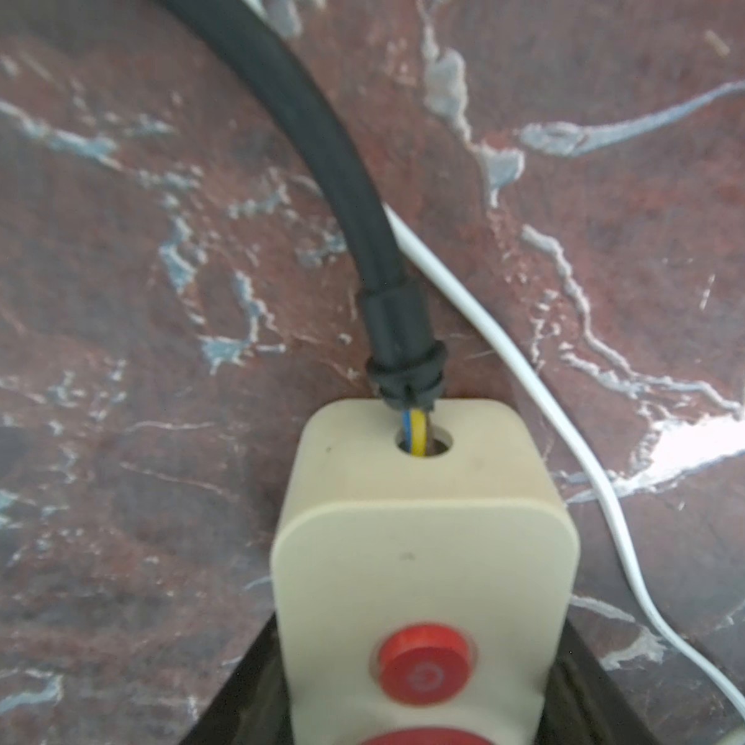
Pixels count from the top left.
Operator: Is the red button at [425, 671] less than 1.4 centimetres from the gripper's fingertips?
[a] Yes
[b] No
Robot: [b]
